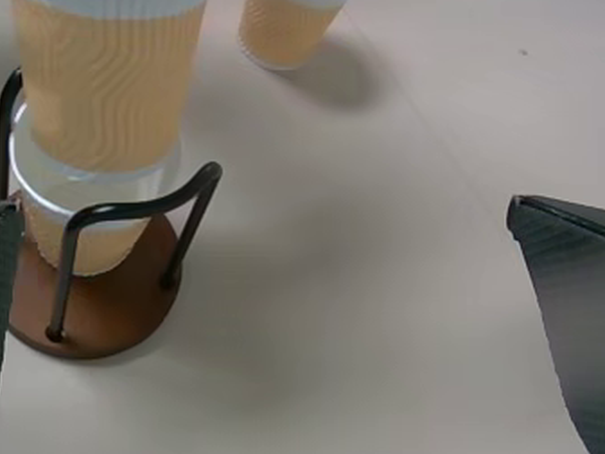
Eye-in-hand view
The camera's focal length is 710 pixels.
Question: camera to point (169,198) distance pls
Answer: Estimated at 26.5 centimetres.

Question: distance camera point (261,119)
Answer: I'd say 45.4 centimetres.

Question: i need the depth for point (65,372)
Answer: Close to 32.9 centimetres.

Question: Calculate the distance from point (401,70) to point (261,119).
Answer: Somewhere around 13.4 centimetres.

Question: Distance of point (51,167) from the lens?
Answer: Somewhere near 26.2 centimetres.

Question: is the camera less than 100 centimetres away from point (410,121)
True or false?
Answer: True.

